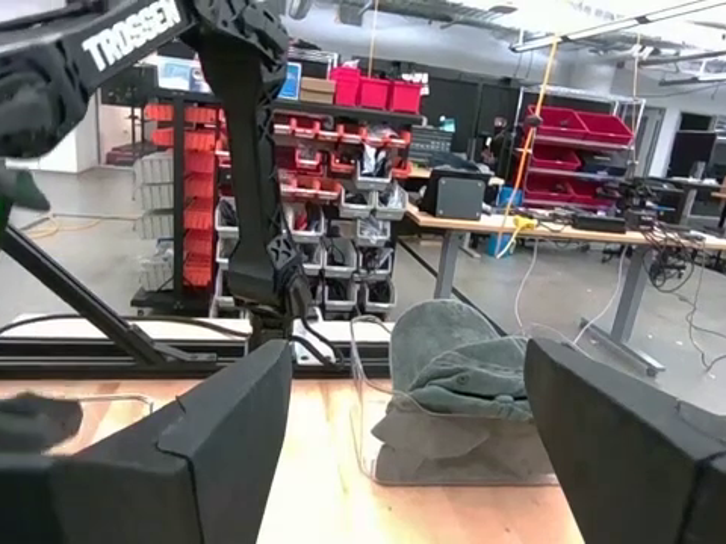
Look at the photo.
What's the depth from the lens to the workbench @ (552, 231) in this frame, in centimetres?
Estimated at 228.3 centimetres.

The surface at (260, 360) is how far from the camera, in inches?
About 3.6 inches from the camera.

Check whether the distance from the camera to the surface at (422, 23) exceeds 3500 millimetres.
yes

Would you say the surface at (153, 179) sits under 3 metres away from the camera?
yes

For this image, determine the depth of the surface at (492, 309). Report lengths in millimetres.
Maybe 3391 millimetres.

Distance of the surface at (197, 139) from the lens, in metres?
Somewhere near 2.383 metres.

